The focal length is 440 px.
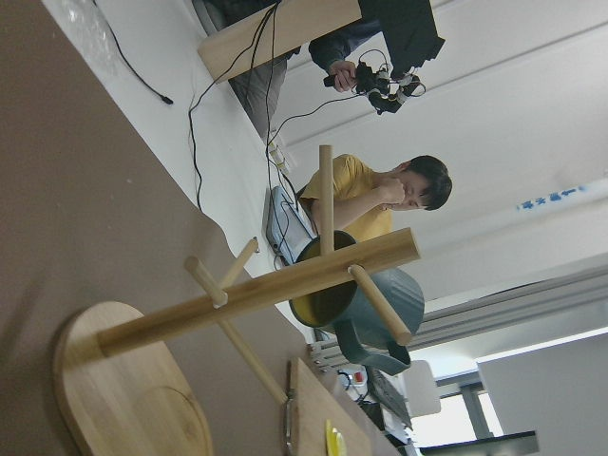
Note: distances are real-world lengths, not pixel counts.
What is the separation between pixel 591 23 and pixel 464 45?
64.2 centimetres

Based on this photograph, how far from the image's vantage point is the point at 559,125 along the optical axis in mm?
2587

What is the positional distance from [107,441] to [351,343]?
21.1 centimetres

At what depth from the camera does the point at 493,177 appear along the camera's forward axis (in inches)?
110.40

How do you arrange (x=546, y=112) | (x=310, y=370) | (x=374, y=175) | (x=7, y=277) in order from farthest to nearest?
(x=546, y=112), (x=374, y=175), (x=310, y=370), (x=7, y=277)

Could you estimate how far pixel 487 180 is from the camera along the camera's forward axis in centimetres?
282.3

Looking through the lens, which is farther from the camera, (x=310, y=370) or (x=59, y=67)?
(x=310, y=370)

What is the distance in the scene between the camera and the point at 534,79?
8.019ft

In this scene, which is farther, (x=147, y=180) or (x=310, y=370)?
(x=310, y=370)

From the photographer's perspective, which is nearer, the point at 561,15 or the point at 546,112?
the point at 561,15

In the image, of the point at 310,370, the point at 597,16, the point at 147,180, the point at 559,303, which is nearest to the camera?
the point at 147,180

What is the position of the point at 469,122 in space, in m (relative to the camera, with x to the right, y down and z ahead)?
(0.978, -0.643, 2.615)

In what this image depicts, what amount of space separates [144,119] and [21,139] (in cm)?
40.4

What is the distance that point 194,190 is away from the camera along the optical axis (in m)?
0.85

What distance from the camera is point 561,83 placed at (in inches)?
96.32

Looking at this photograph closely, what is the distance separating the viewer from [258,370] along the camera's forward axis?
0.35m

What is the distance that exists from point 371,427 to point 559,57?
228.9 cm

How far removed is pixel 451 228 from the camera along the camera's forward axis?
284.3cm

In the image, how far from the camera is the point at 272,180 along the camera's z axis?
1303mm

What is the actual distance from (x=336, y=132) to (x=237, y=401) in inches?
90.60

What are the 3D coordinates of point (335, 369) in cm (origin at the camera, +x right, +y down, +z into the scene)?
(6.1, 26.9, 85.9)

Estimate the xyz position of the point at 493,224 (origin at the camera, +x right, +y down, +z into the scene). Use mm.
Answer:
(1180, -38, 2760)

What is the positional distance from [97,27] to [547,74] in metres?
2.45
